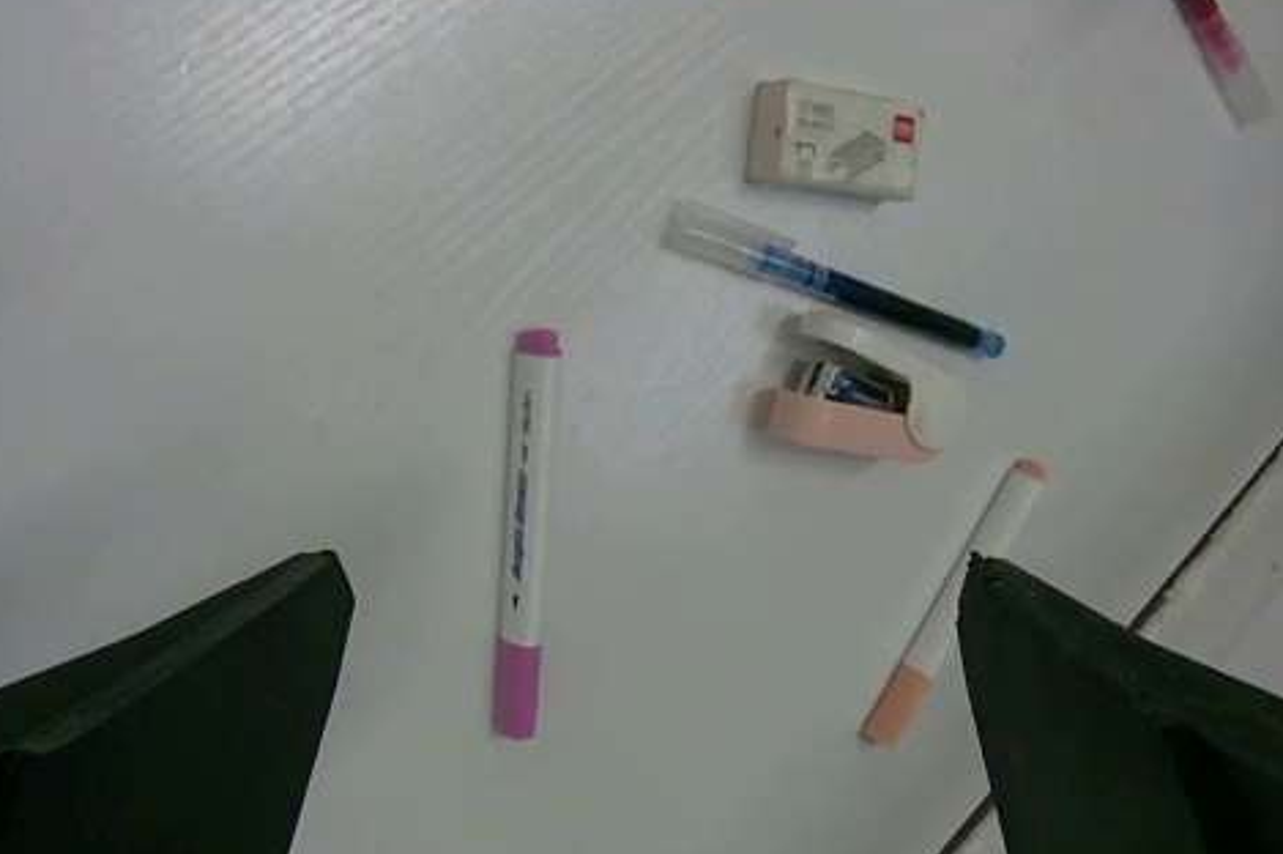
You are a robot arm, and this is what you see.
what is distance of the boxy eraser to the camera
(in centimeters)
About 32.6 centimeters.

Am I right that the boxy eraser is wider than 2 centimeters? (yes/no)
Yes.

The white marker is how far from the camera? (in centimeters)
About 31.1 centimeters.

